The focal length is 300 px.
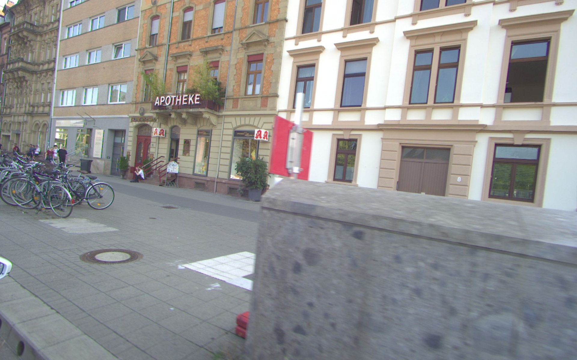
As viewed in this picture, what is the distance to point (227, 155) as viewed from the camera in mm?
16714

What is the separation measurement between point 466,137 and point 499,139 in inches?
40.2

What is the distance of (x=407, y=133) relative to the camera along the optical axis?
11.8 meters

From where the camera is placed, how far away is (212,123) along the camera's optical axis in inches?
674

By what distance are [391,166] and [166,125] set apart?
14.8 metres

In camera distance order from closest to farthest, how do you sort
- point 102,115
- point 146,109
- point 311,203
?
point 311,203 → point 146,109 → point 102,115

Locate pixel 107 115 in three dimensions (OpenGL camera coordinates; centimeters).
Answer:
(-1456, 562, -2370)

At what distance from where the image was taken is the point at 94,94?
2584 centimetres

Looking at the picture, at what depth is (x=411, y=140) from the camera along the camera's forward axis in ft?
38.6

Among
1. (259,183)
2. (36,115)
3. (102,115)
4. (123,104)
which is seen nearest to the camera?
(259,183)

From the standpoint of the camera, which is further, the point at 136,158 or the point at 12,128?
the point at 12,128

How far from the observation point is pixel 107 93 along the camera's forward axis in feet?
78.5

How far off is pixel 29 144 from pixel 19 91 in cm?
624

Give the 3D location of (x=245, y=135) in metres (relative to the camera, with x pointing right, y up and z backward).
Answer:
(-2.43, 2.76, -16.15)

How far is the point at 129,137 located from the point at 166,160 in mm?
4453

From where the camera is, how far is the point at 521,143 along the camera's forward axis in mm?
10124

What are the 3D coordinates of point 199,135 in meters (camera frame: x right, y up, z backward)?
(-5.51, 3.09, -18.00)

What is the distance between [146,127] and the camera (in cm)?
2123

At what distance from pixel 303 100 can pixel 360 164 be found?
36.4ft

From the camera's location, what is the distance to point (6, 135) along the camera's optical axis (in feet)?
119

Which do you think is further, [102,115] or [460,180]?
[102,115]

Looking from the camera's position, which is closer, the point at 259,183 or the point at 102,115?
the point at 259,183

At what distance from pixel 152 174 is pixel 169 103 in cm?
514
